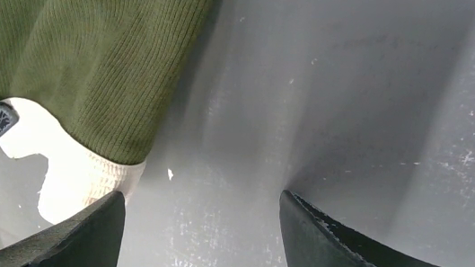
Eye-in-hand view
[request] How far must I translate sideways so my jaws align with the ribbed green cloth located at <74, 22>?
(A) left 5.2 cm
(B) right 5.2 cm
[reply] (A) left 5.2 cm
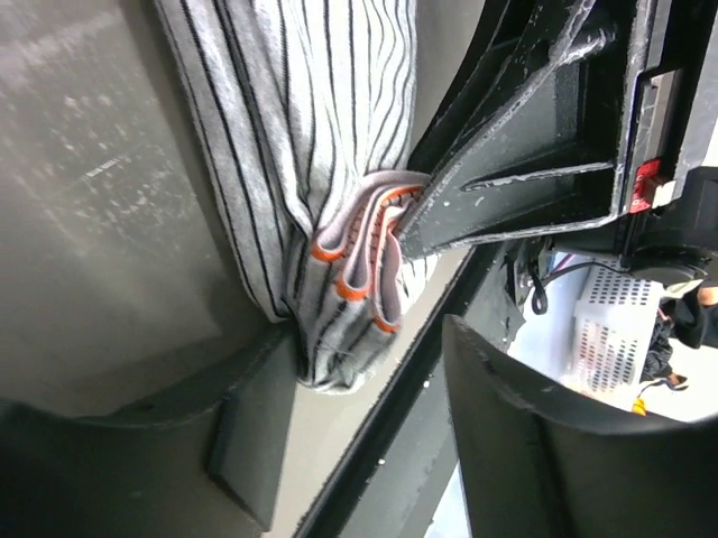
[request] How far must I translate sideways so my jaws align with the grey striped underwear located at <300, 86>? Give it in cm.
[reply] Left 1.6 cm.
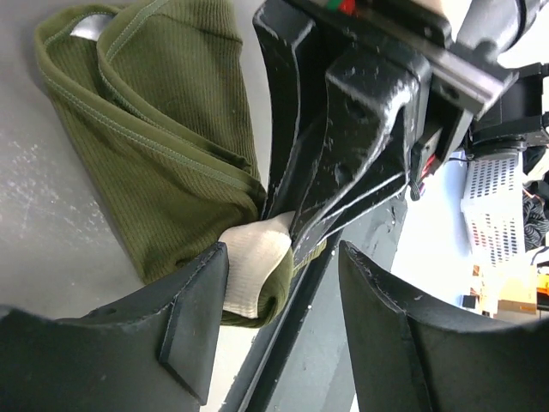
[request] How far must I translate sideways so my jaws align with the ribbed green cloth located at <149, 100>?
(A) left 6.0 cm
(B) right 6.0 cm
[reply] (A) left 6.0 cm
